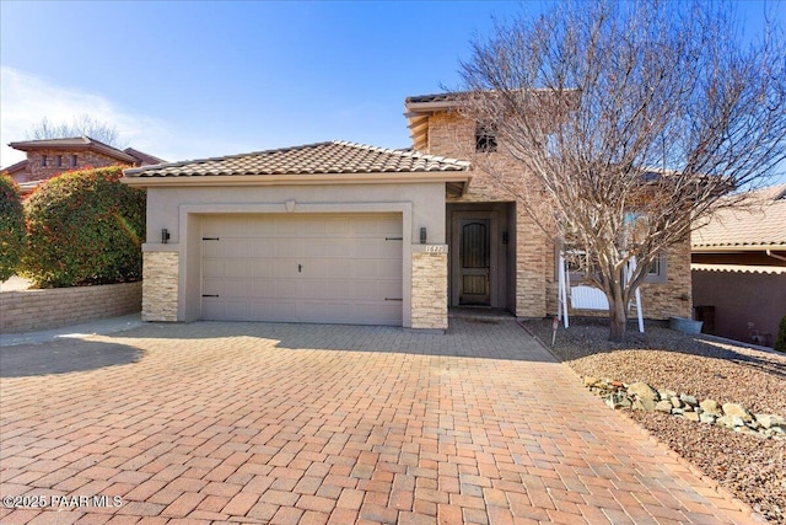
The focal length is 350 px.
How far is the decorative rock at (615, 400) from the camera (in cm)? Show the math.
Edges: (603, 401), (630, 401)
Actual size ≈ 31.8 cm
Size in pixels = 630 - 603 = 27 px
Depth = focal length × actual size / size in pixels = 350 × 31.8 / 27 = 412.2 cm
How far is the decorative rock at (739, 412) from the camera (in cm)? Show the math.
Edges: (722, 406), (752, 416)
Actual size ≈ 33.9 cm
Size in pixels = √((752 - 722)² + (416 - 406)²) = 32 px
Depth = focal length × actual size / size in pixels = 350 × 33.9 / 32 = 370.8 cm
